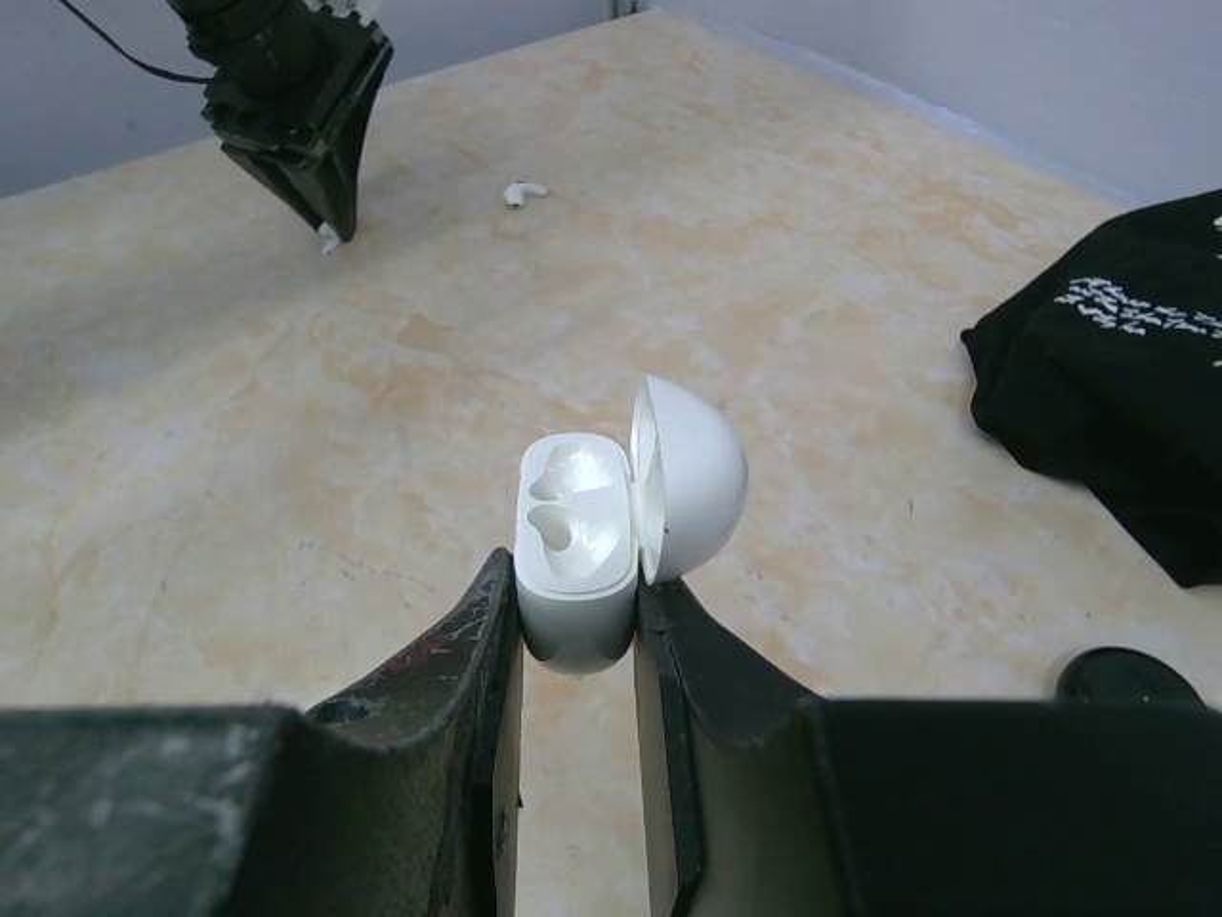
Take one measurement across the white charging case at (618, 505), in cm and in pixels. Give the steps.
True span ≈ 4.5 cm
Edge pixels: (522, 610), (709, 406)
Apparent span = √((709 - 522)² + (610 - 406)²) = 277 px
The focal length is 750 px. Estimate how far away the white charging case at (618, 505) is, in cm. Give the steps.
Distance from the camera = focal length × true span / apparent span = 750 × 4.5 / 277 = 12.2 cm
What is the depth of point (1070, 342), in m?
0.338
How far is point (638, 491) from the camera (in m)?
0.127
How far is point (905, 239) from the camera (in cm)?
49.5
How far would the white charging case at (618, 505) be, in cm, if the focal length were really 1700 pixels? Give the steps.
Distance from the camera = focal length × true span / apparent span = 1700 × 4.5 / 277 = 27.6 cm
